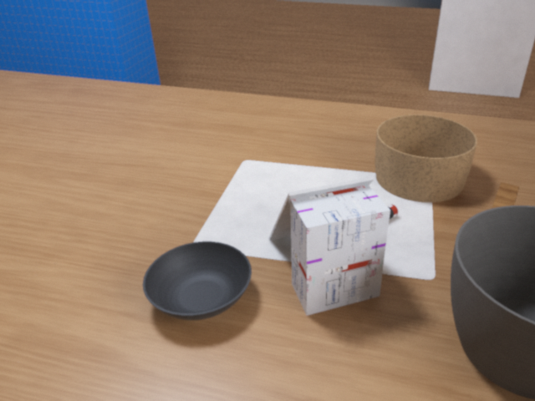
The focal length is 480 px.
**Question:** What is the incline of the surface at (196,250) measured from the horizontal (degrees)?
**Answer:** ~64 degrees

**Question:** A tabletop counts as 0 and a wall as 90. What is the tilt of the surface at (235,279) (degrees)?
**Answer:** ~42 degrees

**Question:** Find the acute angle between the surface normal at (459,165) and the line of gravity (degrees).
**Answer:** ~89 degrees

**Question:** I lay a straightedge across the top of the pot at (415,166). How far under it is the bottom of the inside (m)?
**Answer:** ~0.091 metres

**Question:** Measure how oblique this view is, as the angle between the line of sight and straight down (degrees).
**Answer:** ~56 degrees

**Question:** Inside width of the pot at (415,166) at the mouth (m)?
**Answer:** ~0.176 metres

